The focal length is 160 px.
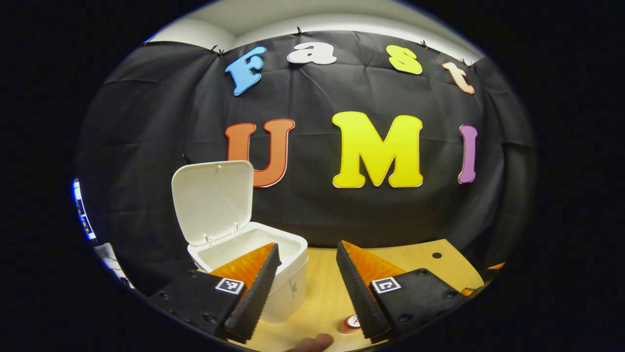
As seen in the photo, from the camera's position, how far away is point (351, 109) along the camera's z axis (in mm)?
494

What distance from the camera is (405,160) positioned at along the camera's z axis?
0.47 meters

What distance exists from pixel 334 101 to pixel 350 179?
32.9cm

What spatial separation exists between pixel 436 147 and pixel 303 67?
2.194ft

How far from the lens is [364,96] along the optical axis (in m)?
0.48

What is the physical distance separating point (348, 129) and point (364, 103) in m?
0.14

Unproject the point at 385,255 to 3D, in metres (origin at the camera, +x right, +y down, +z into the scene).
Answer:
(0.314, 0.362, 0.541)

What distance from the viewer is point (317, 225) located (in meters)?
0.56

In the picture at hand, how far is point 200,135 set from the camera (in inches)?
22.97

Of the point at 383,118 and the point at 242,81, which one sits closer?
the point at 383,118

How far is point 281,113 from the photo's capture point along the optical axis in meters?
0.54

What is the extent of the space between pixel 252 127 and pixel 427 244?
100.4 cm

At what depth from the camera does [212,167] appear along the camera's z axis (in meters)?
0.25

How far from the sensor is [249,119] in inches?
22.16

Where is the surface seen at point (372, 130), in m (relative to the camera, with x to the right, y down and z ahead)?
(0.212, -0.197, 0.485)

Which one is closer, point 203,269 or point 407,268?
point 203,269

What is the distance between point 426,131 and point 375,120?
22.4 centimetres

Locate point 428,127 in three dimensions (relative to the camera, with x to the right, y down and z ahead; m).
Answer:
(0.463, -0.236, 0.455)

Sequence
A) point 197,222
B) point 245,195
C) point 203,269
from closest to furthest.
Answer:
point 203,269 < point 197,222 < point 245,195

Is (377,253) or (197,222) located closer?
(197,222)

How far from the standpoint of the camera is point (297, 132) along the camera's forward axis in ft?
1.77

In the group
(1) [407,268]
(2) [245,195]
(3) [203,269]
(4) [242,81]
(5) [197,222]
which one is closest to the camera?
(3) [203,269]

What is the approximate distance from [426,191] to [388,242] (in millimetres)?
294
